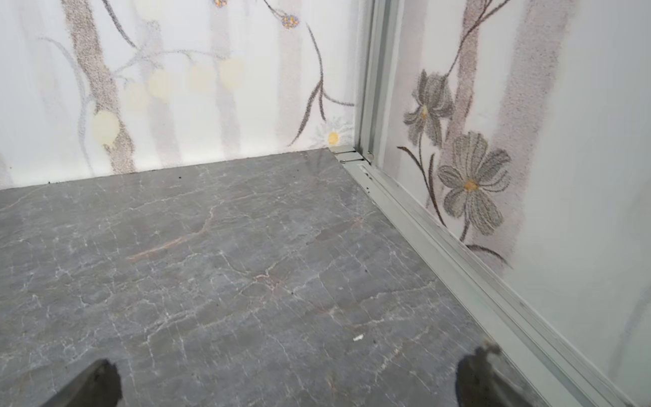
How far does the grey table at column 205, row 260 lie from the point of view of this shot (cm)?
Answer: Its depth is about 32.0 cm.
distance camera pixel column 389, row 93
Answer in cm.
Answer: 51.2 cm, roughly.
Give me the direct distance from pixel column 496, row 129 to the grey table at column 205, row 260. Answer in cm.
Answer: 30.7 cm
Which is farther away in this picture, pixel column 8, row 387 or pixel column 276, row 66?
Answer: The more distant is pixel column 276, row 66.
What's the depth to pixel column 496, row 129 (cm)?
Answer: 35.5 cm.
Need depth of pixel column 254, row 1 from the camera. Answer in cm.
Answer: That's 42.1 cm.
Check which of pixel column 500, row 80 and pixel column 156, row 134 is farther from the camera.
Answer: It's pixel column 156, row 134.
